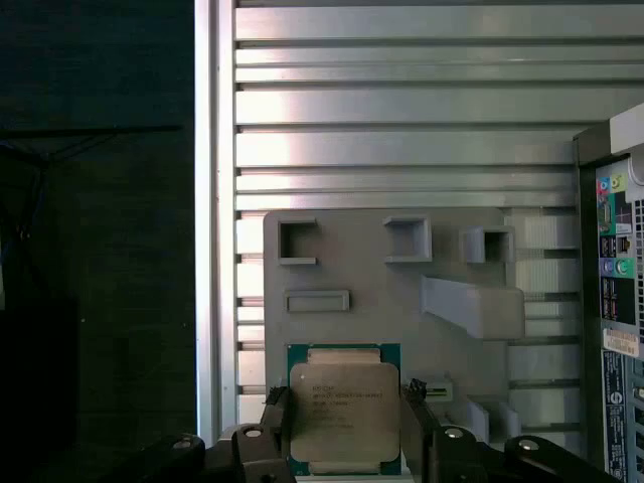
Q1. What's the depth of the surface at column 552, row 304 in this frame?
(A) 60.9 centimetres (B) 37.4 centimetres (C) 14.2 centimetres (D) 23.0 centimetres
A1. (D)

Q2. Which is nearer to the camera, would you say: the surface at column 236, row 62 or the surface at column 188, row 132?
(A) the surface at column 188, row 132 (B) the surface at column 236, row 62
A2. (B)

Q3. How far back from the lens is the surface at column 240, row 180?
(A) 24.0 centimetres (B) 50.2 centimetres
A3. (A)

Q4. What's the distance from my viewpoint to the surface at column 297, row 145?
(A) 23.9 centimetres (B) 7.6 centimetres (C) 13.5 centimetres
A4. (A)

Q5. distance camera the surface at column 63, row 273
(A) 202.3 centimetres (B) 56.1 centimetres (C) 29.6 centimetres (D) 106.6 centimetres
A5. (D)

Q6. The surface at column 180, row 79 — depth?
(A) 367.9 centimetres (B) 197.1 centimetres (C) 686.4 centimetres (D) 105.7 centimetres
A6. (D)

